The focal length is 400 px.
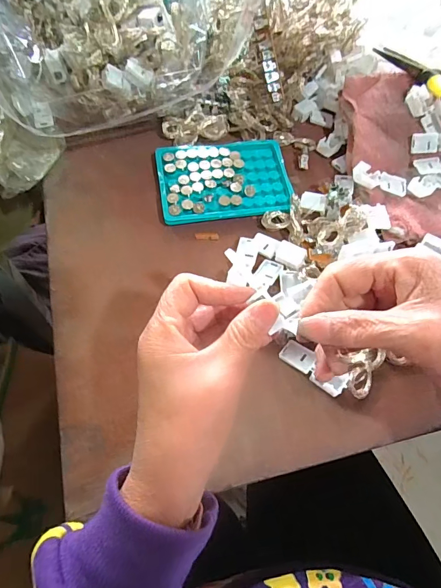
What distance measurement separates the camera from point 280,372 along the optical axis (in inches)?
12.75

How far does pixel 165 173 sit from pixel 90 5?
17.8 cm

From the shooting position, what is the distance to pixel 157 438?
0.198m

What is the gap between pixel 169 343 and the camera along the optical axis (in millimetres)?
211

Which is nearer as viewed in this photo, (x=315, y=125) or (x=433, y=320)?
(x=433, y=320)

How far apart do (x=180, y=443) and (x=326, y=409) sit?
0.158 m

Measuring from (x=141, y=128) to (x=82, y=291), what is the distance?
21.6 centimetres

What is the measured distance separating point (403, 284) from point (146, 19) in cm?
37.4

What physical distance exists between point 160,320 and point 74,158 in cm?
28.9

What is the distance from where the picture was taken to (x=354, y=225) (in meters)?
0.358

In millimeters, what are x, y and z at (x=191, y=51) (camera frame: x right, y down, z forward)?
(-31, -256, 420)

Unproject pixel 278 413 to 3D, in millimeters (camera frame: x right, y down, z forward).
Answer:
(46, 94, 312)

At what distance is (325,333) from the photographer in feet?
0.694

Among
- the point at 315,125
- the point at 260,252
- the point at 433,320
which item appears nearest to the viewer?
the point at 433,320

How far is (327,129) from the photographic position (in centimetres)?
46.6

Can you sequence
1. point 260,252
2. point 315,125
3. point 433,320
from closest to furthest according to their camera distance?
point 433,320, point 260,252, point 315,125

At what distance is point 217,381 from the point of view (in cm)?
20.5

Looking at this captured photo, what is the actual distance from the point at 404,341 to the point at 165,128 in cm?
35.3

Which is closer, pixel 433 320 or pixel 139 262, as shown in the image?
pixel 433 320

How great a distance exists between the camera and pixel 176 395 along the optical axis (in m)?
0.203

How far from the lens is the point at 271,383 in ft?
1.050

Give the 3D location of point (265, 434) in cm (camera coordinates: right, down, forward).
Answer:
(3.5, 10.8, 30.4)

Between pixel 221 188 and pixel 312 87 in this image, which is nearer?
pixel 221 188
